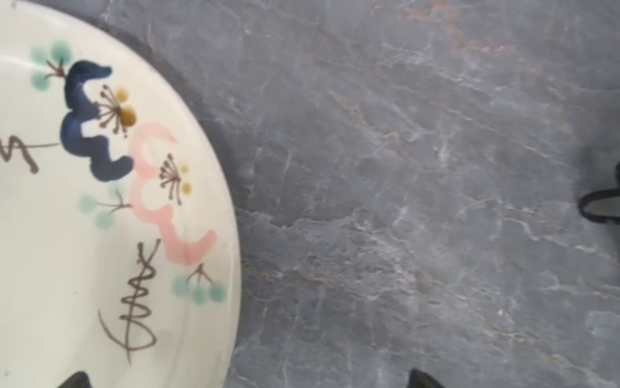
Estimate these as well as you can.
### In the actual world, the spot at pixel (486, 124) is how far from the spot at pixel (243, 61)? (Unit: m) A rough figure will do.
The distance is about 0.14 metres.

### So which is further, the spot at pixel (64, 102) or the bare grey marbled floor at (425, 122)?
The bare grey marbled floor at (425, 122) is the more distant one.

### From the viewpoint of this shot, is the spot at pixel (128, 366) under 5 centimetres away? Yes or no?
no

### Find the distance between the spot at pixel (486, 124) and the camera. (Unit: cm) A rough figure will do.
Its depth is about 21 centimetres.

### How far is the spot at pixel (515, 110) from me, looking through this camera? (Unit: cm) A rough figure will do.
About 21 centimetres from the camera.

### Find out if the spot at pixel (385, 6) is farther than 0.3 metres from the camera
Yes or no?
no

